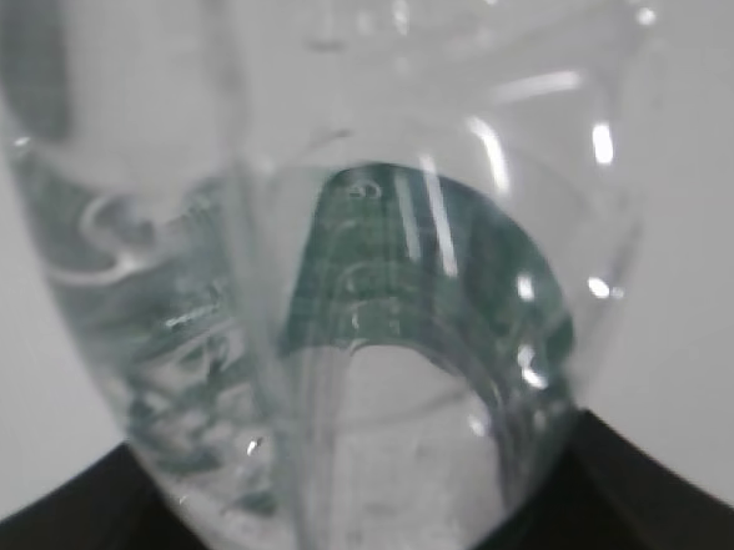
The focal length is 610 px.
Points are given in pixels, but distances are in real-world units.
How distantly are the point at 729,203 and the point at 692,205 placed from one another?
0.014 meters

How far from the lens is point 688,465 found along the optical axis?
25.1cm

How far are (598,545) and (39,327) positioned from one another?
380 mm

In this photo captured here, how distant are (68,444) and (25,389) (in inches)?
2.28

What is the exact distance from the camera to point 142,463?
8.3 centimetres

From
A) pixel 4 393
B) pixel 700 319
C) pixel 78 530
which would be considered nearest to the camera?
pixel 78 530

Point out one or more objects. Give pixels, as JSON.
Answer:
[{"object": "bottle", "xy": [345, 289]}]

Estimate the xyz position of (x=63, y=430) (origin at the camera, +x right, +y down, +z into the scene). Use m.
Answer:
(-0.195, 0.100, 0.403)

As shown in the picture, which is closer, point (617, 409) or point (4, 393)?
point (617, 409)

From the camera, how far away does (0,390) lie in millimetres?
342

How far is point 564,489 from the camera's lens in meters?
0.086

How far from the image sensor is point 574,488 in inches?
3.24

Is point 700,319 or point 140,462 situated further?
point 700,319

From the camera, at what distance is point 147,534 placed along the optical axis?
71 millimetres

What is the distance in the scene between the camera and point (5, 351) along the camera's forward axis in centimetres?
34.8

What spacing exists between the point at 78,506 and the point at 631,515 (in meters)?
0.063

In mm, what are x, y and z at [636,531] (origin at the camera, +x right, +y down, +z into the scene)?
(29, 28, 67)

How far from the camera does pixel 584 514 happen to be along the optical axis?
0.079m
